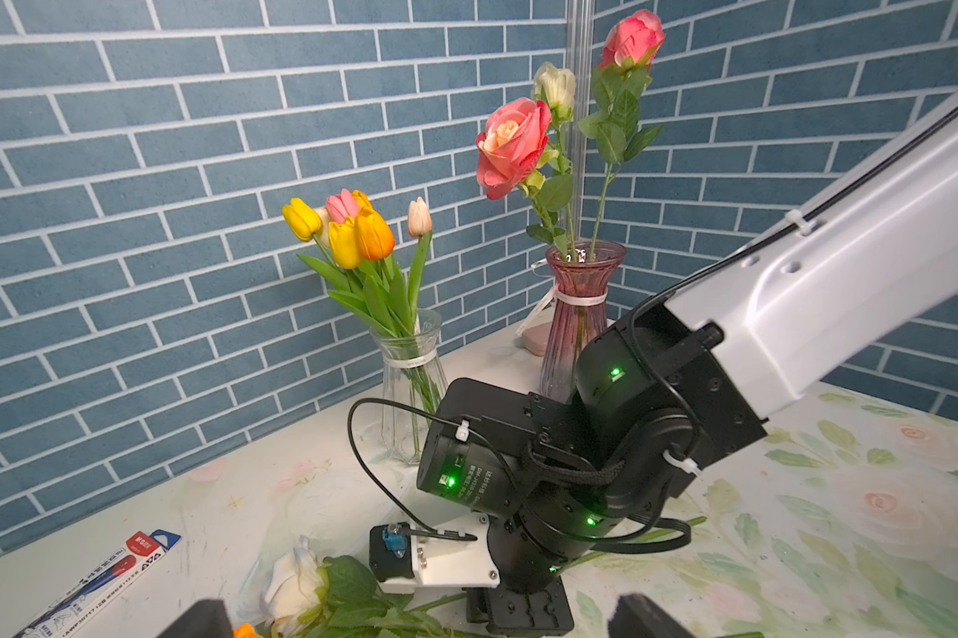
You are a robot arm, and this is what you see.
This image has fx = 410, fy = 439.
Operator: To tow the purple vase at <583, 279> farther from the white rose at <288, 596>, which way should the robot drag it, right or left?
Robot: Right
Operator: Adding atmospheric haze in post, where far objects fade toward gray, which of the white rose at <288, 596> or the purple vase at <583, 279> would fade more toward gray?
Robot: The purple vase
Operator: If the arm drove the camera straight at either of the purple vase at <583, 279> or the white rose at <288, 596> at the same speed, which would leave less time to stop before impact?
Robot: The white rose
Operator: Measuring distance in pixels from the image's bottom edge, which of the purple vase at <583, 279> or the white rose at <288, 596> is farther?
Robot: The purple vase
